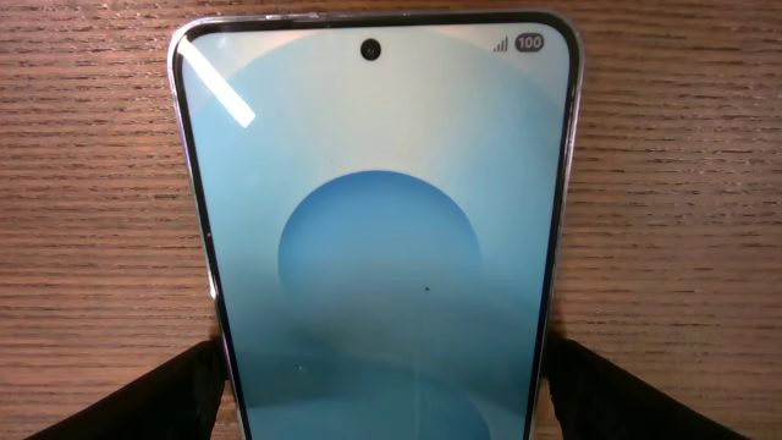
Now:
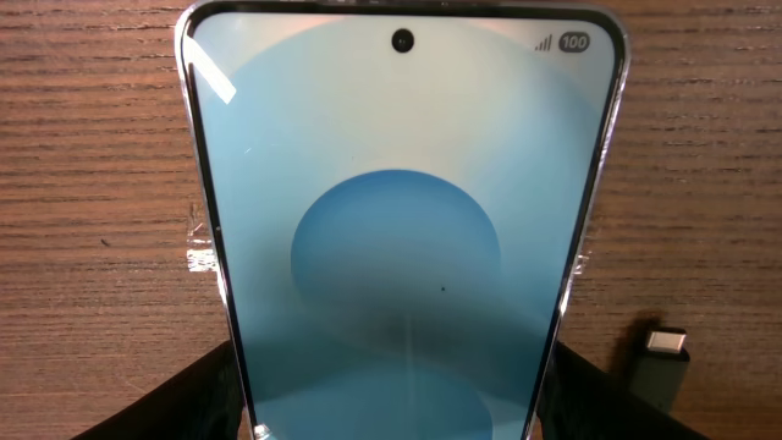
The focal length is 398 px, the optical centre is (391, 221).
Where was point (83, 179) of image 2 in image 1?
[116, 352]
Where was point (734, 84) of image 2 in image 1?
[646, 293]
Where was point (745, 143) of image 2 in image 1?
[662, 334]
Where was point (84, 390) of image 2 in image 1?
out of view
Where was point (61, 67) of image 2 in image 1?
[112, 274]
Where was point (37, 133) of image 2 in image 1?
[84, 318]
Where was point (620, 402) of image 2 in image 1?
on the gripper
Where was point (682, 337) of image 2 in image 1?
out of view
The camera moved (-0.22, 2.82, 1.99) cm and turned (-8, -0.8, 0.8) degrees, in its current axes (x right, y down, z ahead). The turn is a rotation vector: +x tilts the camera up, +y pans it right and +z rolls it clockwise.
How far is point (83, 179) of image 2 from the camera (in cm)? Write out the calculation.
Match in image 1: (116, 352)
Lens distortion: small
Corrected for the turn = (116, 352) rotated by (8, 0.8, -0.8) degrees = (135, 295)
Disparity in y = 295 - 179 = 116 px
Pixels from centre = 295 - 221 = 74 px
Depth = (focal length × move down - pixels from centre × move ahead) / disparity = (398 × 2.82 - 74 × 1.99) / 116 = (1122.36 - 147.26) / 116 = 975.1 / 116 = 8.4 cm
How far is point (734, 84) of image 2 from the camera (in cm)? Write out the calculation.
Match in image 1: (646, 293)
Lens distortion: small
Corrected for the turn = (646, 293) rotated by (8, 0.8, -0.8) degrees = (651, 233)
Disparity in y = 233 - 84 = 149 px
Pixels from centre = 233 - 221 = 12 px
Depth = (focal length × move down - pixels from centre × move ahead) / disparity = (398 × 2.82 - 12 × 1.99) / 149 = (1122.36 - 23.88) / 149 = 1098.48 / 149 = 7.4 cm
